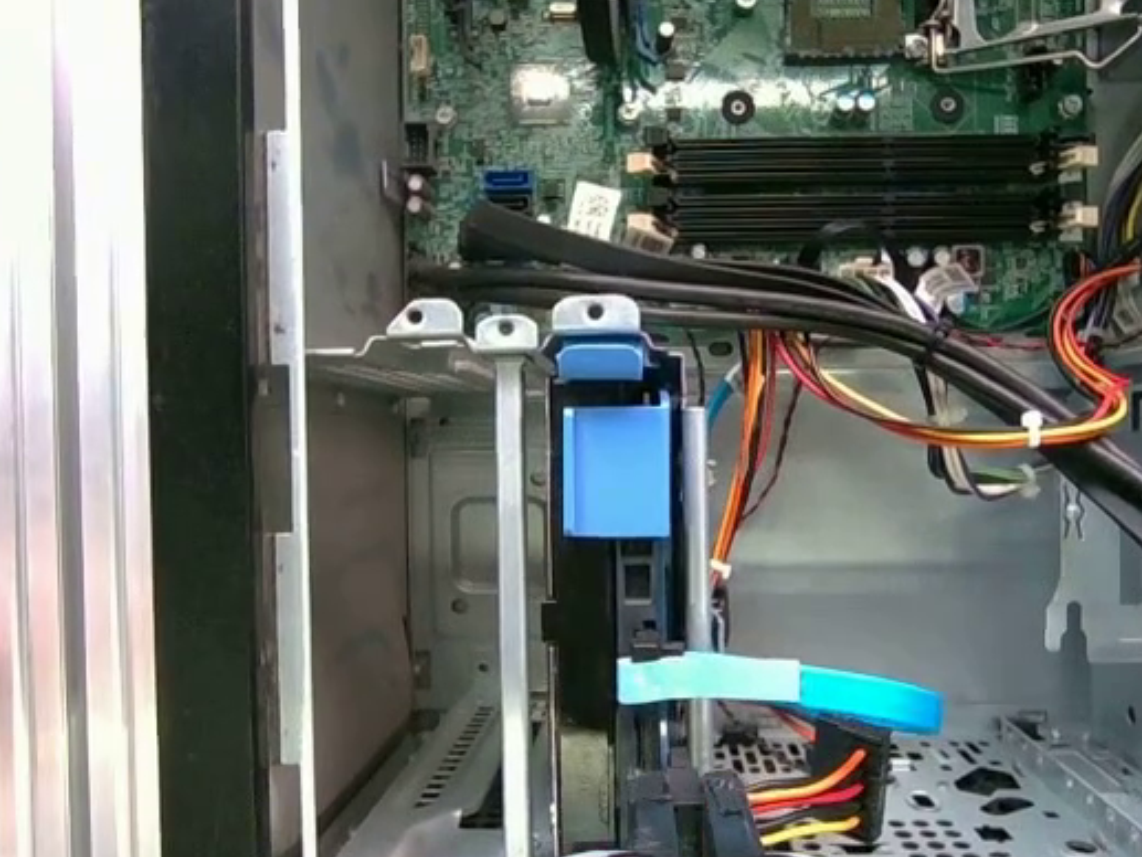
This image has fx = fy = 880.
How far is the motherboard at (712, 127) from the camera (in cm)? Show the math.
Actual size ≈ 24.3 cm
Endpoints: (405, 127), (1087, 127)
Size in the image = 1087 - 405 = 682 px
Depth = focal length · actual size / size in the image = 880 · 24.3 / 682 = 31.4 cm
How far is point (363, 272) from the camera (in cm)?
27.3
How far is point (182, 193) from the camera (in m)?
0.159
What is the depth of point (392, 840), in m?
0.202
